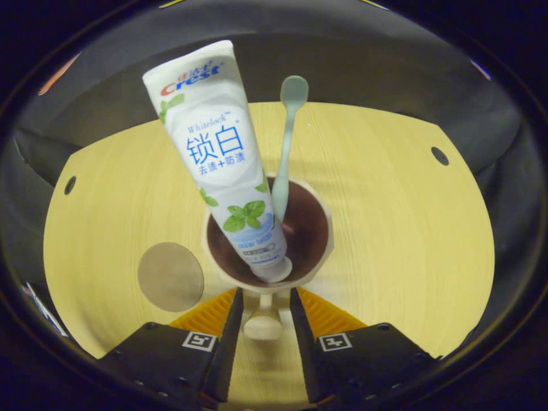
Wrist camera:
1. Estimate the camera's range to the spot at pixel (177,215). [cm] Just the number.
19.2
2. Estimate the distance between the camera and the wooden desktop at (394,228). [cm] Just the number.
19.4
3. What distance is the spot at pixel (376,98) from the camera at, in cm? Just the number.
28.8
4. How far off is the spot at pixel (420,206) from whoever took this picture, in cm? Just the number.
21.0
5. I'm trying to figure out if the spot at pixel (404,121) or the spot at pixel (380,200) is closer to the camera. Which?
spot at pixel (380,200)
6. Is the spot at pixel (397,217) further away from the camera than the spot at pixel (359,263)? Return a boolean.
true
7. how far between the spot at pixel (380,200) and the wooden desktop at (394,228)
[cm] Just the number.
4.4
